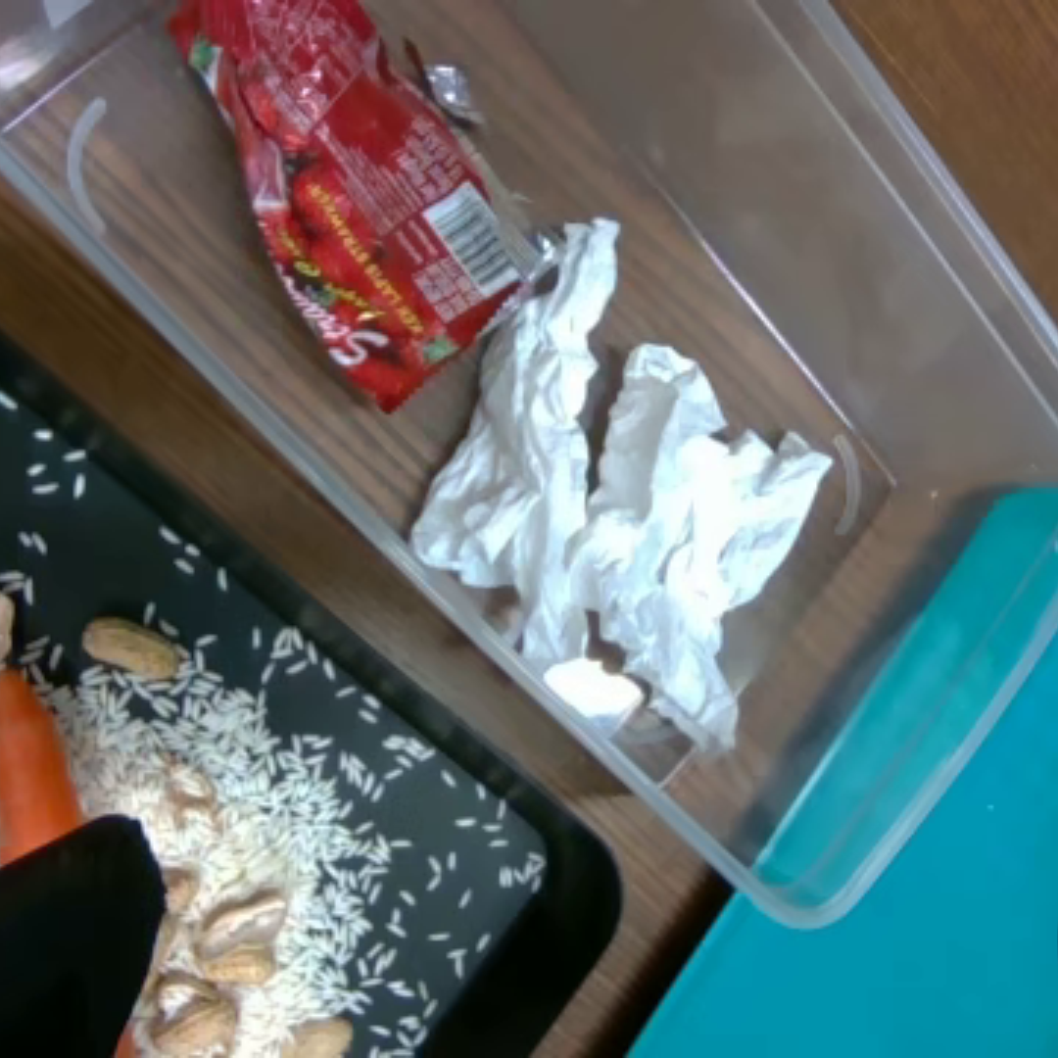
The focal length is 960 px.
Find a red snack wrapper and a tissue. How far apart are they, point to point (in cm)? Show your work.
Red snack wrapper: at (380, 224), depth ≈ 28.1 cm
Tissue: at (504, 512), depth ≈ 29.7 cm
Offset in the image plane ≈ 9.2 cm
Depth offset = 29.7 - 28.1 = 1.6 cm
Total distance = √(offset in the image plane² + depth offset²) = √(9.2² + 1.6²) = 9.3 cm
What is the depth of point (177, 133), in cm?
28.1
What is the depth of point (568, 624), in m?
0.307
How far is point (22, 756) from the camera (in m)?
0.245
